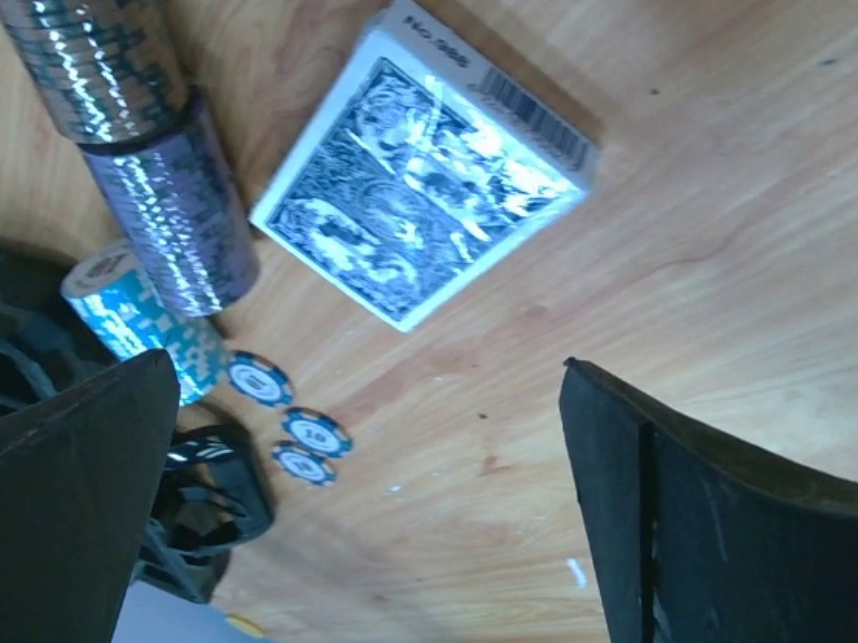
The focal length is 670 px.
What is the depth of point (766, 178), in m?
0.162
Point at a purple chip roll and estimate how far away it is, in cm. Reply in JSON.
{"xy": [163, 178], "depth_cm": 19.3}
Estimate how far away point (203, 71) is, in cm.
20.3
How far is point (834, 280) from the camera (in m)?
0.174
